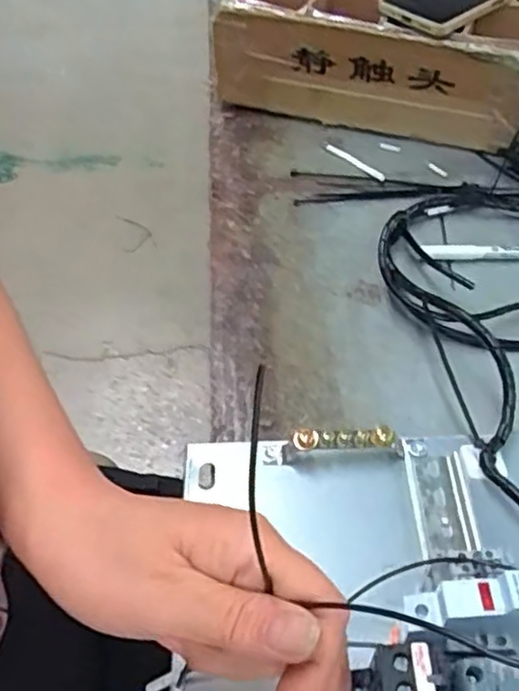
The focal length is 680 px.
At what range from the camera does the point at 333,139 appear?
678 millimetres

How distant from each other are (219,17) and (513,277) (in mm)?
370

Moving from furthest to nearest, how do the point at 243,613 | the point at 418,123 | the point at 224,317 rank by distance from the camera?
the point at 418,123
the point at 224,317
the point at 243,613

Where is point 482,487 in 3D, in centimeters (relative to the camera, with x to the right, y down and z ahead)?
(13.7, 8.7, 40.6)

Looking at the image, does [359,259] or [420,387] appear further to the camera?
[359,259]

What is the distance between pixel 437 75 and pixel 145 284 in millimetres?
934

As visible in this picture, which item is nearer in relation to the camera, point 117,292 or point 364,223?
point 364,223

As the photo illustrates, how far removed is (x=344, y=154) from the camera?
0.659 meters

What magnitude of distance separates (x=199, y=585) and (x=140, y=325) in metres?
1.155

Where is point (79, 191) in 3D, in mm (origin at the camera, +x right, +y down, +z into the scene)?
(-425, -365, 1655)

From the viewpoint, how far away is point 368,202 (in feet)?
2.020

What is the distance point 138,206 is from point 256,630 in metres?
1.447

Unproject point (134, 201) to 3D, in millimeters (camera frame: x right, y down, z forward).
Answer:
(-288, -333, 1607)

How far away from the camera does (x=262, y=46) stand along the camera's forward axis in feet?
2.152

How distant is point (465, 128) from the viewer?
64.5cm

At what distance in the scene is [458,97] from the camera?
0.627 metres

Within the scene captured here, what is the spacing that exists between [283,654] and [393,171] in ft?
1.642

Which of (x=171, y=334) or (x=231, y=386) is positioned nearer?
(x=231, y=386)

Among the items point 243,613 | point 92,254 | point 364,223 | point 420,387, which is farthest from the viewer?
point 92,254

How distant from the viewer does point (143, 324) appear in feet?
4.498

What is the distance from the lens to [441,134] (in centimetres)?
65.8

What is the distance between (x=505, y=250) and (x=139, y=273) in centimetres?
102.8

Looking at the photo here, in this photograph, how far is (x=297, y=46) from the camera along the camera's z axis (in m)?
0.648
